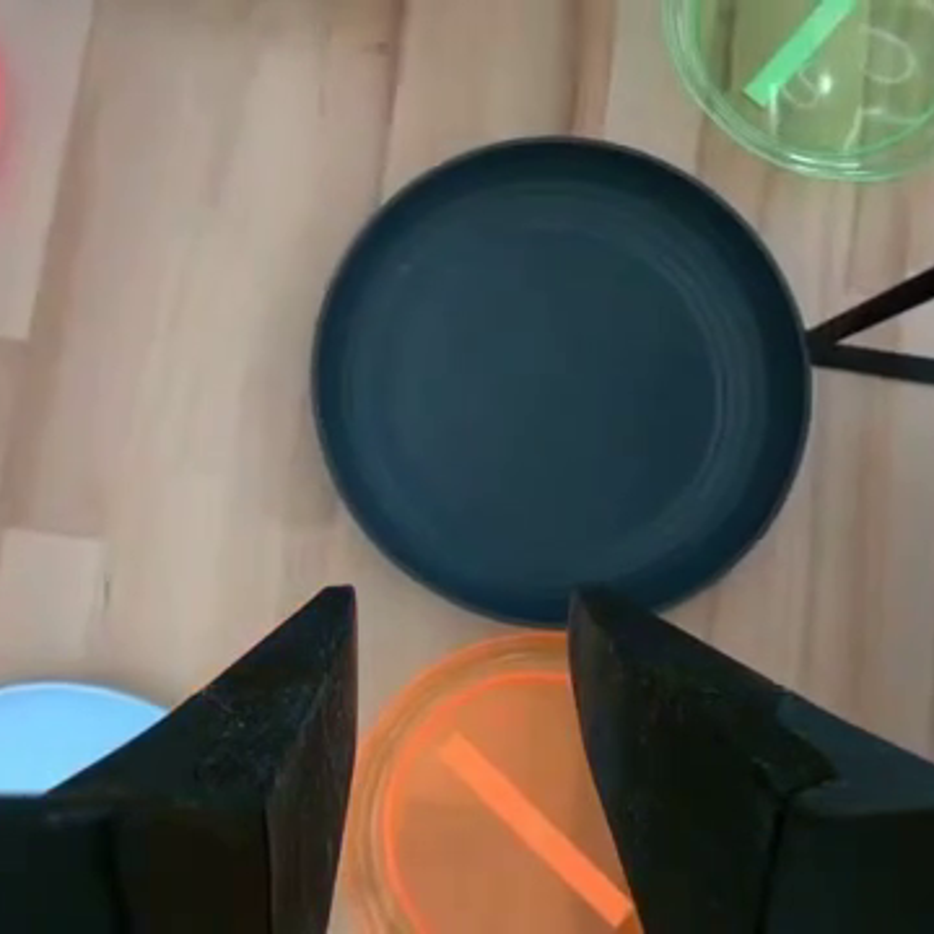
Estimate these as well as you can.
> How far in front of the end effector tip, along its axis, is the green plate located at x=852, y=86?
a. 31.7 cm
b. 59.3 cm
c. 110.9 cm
a
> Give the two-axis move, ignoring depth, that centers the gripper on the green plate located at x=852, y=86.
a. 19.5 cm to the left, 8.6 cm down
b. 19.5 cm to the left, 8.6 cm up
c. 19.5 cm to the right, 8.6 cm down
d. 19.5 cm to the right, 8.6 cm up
d
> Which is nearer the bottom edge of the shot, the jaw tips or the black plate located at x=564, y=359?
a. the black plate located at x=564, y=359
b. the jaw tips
b
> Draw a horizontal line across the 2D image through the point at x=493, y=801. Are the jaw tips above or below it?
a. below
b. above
b
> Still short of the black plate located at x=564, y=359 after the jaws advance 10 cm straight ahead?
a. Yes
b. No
a
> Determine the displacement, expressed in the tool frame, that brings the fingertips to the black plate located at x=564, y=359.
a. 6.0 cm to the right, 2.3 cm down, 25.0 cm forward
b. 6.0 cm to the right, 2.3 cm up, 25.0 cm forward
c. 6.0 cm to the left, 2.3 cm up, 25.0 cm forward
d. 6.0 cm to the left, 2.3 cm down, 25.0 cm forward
a
